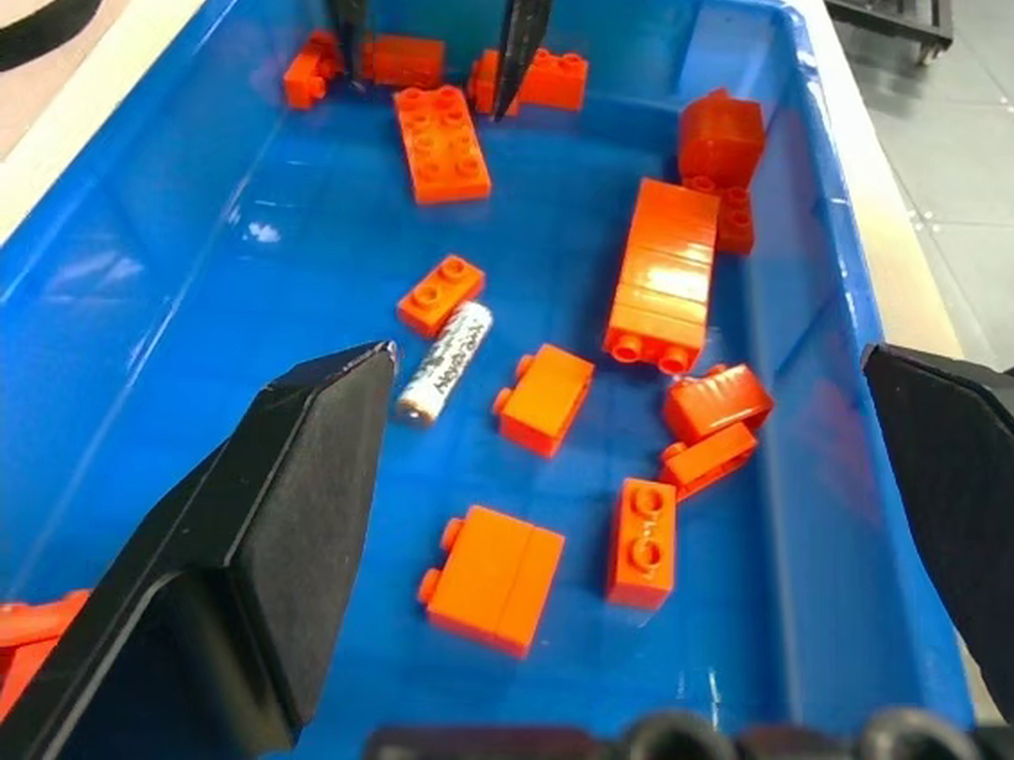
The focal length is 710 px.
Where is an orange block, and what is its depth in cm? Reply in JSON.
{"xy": [642, 554], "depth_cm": 18.5}
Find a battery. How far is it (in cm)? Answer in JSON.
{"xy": [439, 373], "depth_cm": 21.8}
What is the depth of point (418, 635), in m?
0.183
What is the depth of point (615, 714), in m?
0.179
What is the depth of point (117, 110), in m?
0.206
